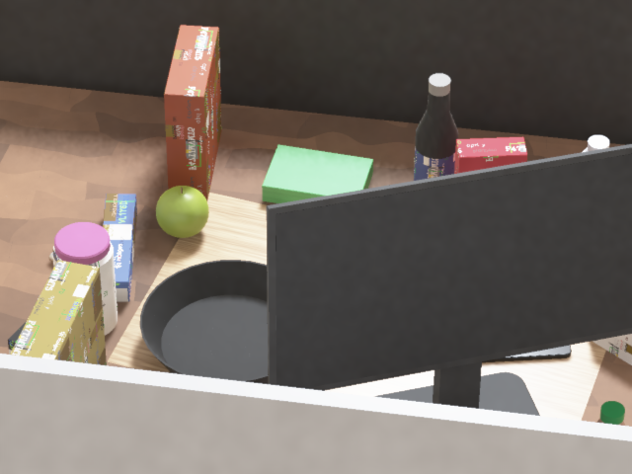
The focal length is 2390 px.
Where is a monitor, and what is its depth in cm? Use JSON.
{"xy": [450, 277], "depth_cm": 290.6}
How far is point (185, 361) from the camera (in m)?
3.190
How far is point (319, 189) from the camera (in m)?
3.421
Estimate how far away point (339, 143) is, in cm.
354.6
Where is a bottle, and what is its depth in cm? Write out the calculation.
Pixel: (435, 133)
Endpoints: (417, 126), (456, 128)
Size in the image = sqrt((456 - 417)^2 + (128 - 126)^2) = 39 px
Actual size: about 5.4 cm
Depth = focal length * actual size / size in the image = 2390 * 5.4 / 39 = 330.9 cm
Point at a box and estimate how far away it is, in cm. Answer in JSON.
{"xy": [121, 238], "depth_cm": 332.7}
